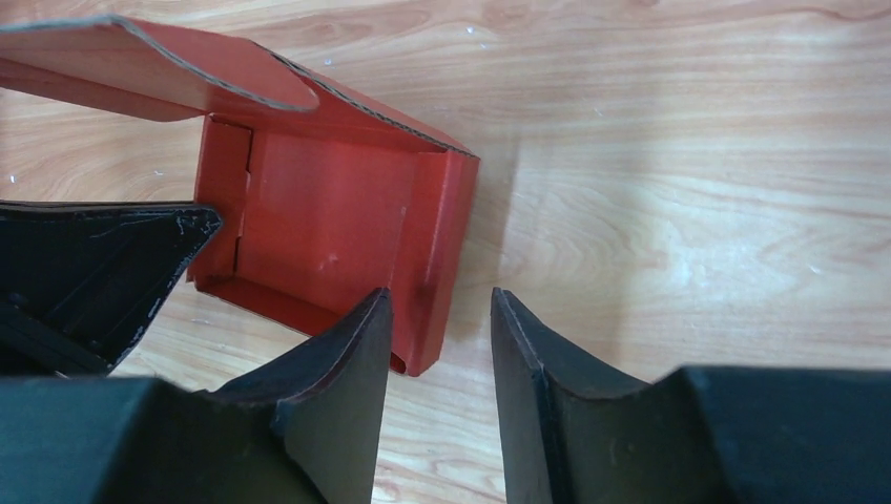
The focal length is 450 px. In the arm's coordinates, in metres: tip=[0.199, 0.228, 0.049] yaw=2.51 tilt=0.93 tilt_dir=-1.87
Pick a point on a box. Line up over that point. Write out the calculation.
Box: at (335, 183)
Spot straight below the gripper: (435, 300)
Offset right in the image ~ -0.059 m
Offset up in the image ~ 0.046 m
Image right, in the arm's axes = (cos(yaw), sin(yaw)) = (cos(2.51), sin(2.51)) = (-0.807, 0.590)
Image up, in the arm's axes = (-sin(yaw), cos(yaw)) = (-0.590, -0.807)
Move = offset right * image right + offset up * image up = -0.059 * (-0.807, 0.590) + 0.046 * (-0.590, -0.807) = (0.020, -0.072) m
Target = tip + move = (0.199, 0.228) + (0.020, -0.072) = (0.219, 0.156) m
Length of the move = sqrt(0.020**2 + (-0.072)**2) = 0.075 m
Lined up to begin with (within 0.02 m)? 0.075 >= 0.02, so no
